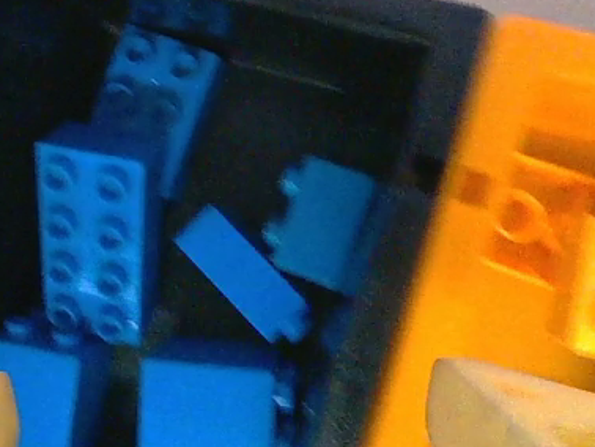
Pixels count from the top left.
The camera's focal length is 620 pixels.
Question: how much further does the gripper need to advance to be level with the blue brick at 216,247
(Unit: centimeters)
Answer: Something like 7.9 cm.

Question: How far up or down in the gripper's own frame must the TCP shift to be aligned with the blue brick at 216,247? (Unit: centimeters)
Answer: Go 2.6 cm down.

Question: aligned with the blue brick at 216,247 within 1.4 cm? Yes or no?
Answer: No

